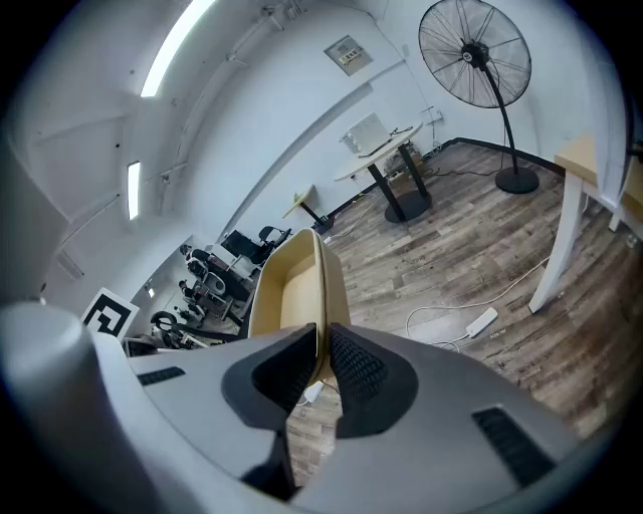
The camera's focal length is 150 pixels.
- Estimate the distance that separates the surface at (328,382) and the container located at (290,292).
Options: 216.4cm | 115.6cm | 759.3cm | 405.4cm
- 115.6cm
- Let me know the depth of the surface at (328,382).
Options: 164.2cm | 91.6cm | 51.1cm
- 91.6cm
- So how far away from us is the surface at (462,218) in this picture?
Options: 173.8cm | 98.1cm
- 98.1cm
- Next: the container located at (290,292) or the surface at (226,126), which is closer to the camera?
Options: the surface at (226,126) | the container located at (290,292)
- the container located at (290,292)
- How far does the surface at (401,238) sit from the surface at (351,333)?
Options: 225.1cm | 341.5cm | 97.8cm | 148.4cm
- 148.4cm
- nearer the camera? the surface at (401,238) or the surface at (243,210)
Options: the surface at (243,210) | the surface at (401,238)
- the surface at (401,238)
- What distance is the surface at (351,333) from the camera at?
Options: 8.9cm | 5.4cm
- 8.9cm
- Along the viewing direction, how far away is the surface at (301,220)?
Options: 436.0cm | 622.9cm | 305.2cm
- 305.2cm
